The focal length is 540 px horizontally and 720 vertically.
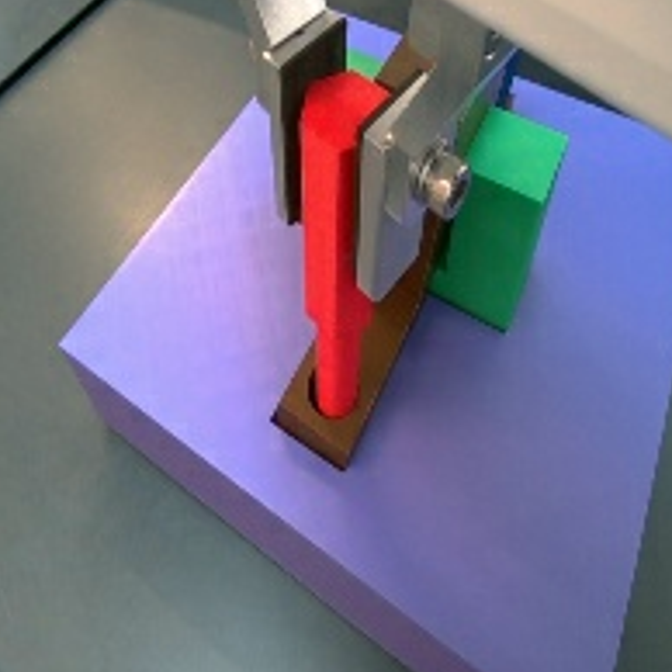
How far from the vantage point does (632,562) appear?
0.185 meters

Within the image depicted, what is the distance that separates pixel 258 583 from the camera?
0.782ft

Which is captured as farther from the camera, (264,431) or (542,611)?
(264,431)

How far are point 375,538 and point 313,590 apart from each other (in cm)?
5.5

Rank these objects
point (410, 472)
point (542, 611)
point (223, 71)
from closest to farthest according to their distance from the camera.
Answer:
point (542, 611), point (410, 472), point (223, 71)

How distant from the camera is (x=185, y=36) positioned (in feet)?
1.427

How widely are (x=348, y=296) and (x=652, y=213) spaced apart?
0.574 ft

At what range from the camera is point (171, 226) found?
0.262 meters

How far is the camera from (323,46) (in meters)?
0.137

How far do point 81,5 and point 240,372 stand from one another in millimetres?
365

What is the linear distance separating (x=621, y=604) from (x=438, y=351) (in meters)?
0.093

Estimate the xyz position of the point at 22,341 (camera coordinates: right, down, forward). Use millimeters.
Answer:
(-179, 2, 301)

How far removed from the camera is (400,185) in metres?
0.120

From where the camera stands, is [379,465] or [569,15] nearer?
[569,15]

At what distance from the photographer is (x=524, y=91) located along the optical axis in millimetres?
300

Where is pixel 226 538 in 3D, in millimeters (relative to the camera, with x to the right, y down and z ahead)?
(-50, 70, 247)

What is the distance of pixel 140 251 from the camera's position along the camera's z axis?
0.839ft

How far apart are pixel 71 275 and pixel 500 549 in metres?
0.270

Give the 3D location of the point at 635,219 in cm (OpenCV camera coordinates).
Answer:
(14.0, -4.1, 25.6)

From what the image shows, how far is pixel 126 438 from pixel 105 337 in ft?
0.159

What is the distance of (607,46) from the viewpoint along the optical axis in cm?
6.4

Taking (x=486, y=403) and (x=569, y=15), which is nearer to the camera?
(x=569, y=15)

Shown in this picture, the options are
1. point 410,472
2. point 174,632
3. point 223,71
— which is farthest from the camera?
point 223,71
